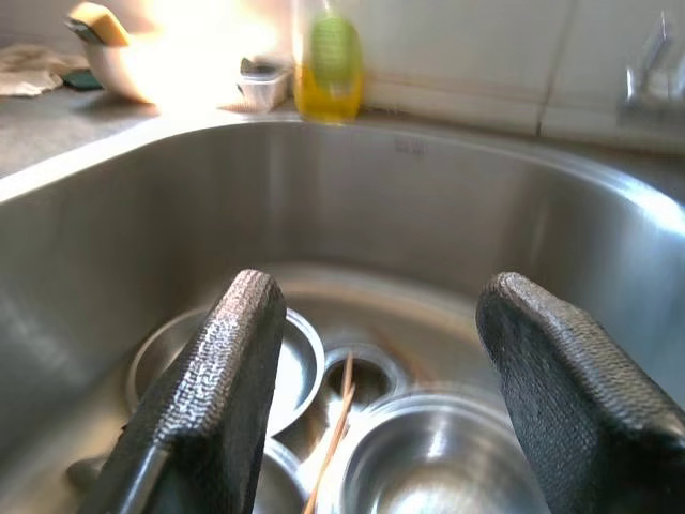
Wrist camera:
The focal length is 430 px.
Q: How far away does the spot at <66, 222> sit from the point where this was shot?
A: 12.2 in from the camera.
Q: Which would the camera see as farther away: the spot at <457, 207> or the spot at <31, 222>?
A: The spot at <457, 207> sits farther back.
Q: In the actual world, the spot at <307, 313> is how far from the spot at <347, 123>?
A: 8.0 in or so.
Q: What's the length of the vector from the spot at <31, 222> to the spot at <66, 222>?
A: I'd say 1.0 in.
